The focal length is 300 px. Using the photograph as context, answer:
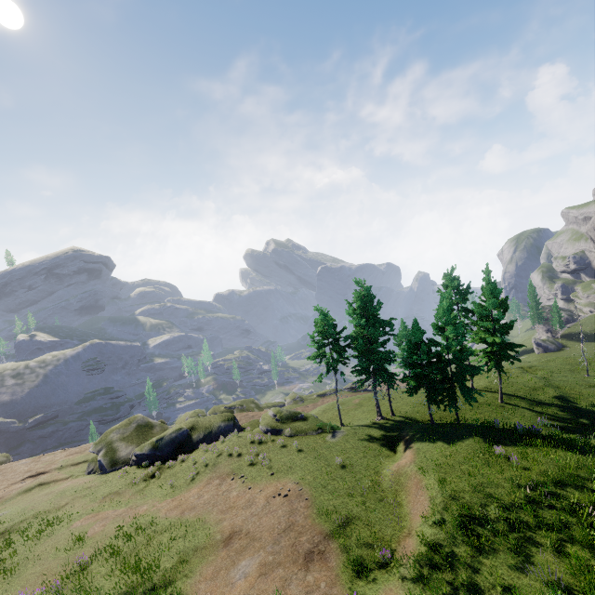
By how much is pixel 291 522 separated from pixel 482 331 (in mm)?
23449

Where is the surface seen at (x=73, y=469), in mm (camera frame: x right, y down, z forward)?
(-34126, 26180, 45406)

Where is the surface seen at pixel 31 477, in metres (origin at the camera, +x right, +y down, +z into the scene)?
(-39.73, 26.83, 44.38)

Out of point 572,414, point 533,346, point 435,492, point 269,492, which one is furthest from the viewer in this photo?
point 533,346

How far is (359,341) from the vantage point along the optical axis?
26688 mm

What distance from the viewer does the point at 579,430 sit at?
23.5 m

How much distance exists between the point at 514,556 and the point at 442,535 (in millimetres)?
2705

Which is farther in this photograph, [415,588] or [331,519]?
[331,519]

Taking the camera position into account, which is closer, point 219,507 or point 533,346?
point 219,507

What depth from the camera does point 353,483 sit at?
792 inches

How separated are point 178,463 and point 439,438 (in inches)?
997

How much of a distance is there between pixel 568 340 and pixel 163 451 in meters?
83.6

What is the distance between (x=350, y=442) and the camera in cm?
2525

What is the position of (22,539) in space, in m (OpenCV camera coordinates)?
(-22.80, 20.10, 24.69)

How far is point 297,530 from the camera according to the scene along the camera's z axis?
1697cm

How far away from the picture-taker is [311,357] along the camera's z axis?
96.6ft

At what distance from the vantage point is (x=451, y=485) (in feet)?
53.6

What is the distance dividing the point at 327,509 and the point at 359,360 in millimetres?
12455

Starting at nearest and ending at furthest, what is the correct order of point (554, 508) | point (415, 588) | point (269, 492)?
point (415, 588)
point (554, 508)
point (269, 492)

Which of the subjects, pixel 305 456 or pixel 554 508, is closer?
pixel 554 508

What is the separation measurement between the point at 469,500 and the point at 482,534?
191 cm

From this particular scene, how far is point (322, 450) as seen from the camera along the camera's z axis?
24.7 m

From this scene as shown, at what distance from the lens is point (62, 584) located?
17.4 metres
